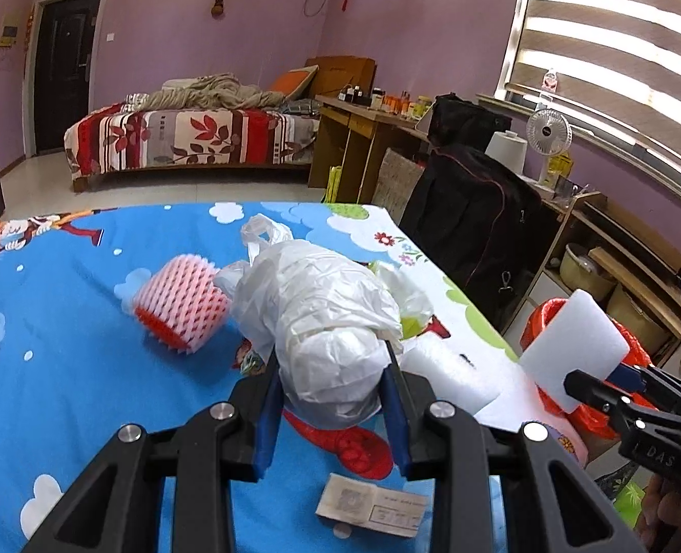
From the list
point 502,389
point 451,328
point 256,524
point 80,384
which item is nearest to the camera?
point 256,524

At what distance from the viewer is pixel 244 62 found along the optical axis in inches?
110.33

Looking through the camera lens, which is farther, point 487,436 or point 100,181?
point 100,181

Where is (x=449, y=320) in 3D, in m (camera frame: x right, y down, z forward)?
(0.137, 0.055, 0.377)

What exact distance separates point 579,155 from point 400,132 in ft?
2.94

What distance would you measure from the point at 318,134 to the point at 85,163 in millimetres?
1734

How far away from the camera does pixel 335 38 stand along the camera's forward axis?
2574 millimetres

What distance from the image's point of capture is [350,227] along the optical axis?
1.746 feet

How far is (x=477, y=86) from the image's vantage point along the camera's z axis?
127.3cm

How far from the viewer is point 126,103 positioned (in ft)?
5.78

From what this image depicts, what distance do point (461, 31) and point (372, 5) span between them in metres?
1.23

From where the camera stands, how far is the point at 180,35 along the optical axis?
7.615 feet

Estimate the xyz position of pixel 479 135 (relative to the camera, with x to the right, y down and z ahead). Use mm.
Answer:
(516, -519, 1004)

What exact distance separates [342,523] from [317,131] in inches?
90.70

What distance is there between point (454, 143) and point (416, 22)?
1353mm

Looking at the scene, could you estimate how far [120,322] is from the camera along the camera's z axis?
0.26 metres

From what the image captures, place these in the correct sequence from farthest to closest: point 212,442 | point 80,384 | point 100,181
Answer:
point 100,181 → point 80,384 → point 212,442

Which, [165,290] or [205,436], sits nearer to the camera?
[205,436]

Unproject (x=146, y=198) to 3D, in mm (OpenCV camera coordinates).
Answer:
(-1284, -515, 1762)

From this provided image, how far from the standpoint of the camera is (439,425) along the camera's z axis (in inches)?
2.86

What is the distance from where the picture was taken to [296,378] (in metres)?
0.09

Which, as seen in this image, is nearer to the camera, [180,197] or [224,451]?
[224,451]

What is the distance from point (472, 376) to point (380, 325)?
0.18 m
